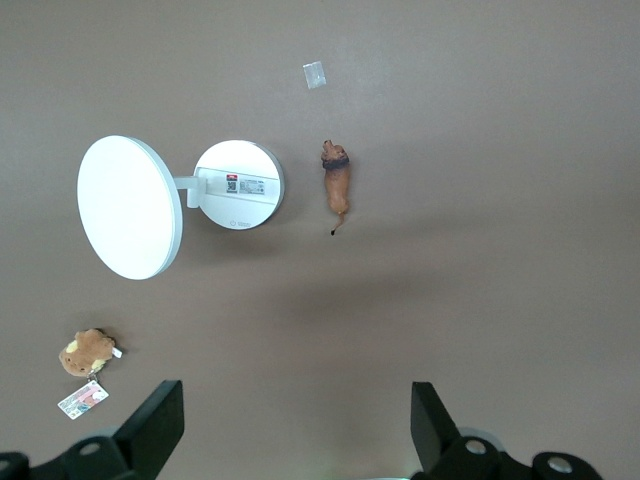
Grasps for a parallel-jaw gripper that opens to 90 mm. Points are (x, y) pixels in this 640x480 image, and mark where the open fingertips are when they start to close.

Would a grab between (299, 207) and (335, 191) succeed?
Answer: No

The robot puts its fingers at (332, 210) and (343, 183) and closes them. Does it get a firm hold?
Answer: No

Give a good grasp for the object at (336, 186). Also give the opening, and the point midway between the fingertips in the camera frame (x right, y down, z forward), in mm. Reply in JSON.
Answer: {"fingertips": [[307, 162], [364, 163]], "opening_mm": 69, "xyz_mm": [16, -100, 478]}

